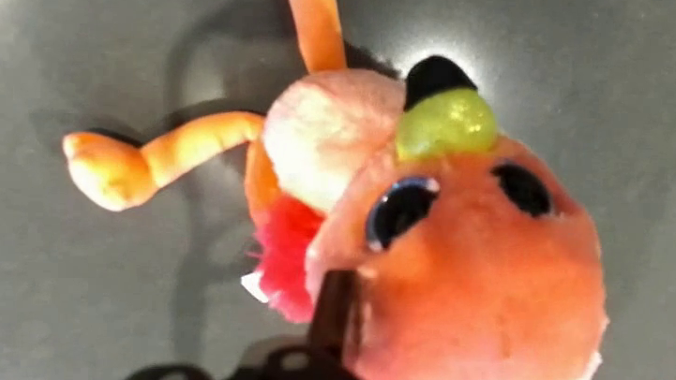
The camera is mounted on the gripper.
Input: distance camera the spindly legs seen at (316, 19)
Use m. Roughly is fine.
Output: 0.27 metres from the camera.
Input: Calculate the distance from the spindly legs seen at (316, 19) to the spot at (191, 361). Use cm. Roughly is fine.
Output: Best guess: 17 centimetres.
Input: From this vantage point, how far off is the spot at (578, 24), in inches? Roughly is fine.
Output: Maybe 12 inches.
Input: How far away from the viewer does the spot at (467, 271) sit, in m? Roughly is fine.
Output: I'd estimate 0.15 metres.
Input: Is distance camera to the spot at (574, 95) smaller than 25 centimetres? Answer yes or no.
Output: no
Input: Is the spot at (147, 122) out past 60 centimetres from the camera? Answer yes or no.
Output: no
